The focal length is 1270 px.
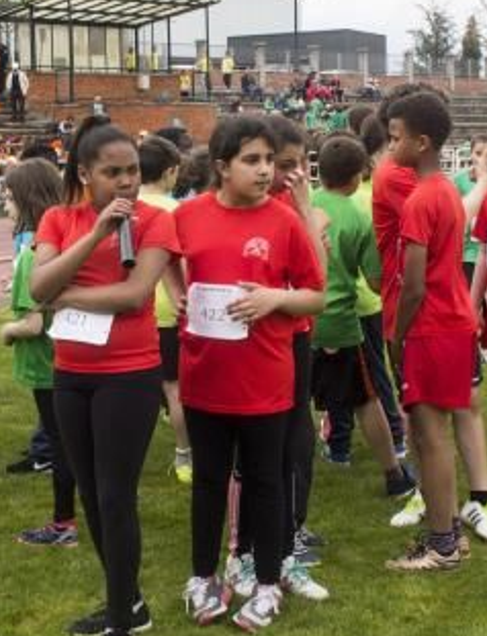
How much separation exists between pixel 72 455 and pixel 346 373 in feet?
7.87

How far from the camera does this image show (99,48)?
130 ft

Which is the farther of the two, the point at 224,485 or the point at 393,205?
the point at 393,205

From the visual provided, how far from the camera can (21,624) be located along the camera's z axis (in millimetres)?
5074

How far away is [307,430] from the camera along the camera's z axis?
18.6 feet

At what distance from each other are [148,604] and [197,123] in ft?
113

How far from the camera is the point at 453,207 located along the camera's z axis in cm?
548

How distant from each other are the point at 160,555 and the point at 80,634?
42.8 inches

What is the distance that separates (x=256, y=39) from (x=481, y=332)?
221ft

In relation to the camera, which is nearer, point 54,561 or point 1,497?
point 54,561

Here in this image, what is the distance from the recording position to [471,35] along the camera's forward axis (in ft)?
257

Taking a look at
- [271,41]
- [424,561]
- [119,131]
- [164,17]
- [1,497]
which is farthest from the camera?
[271,41]

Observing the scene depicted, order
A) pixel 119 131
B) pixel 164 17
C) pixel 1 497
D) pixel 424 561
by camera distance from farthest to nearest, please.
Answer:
pixel 164 17 > pixel 1 497 > pixel 424 561 > pixel 119 131

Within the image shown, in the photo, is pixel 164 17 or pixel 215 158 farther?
pixel 164 17

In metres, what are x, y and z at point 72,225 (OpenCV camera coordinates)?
(-0.61, -0.33, 4.59)

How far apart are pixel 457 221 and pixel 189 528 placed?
2.09 meters

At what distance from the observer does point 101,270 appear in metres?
4.50

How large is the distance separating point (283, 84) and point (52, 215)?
4493 cm

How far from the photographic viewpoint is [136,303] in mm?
4466

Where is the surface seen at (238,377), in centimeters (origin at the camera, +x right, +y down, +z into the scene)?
(-2, 22, 477)

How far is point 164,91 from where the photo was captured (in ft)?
135

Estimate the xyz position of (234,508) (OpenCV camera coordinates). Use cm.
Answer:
(-4, 85, 567)

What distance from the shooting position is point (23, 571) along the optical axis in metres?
5.73
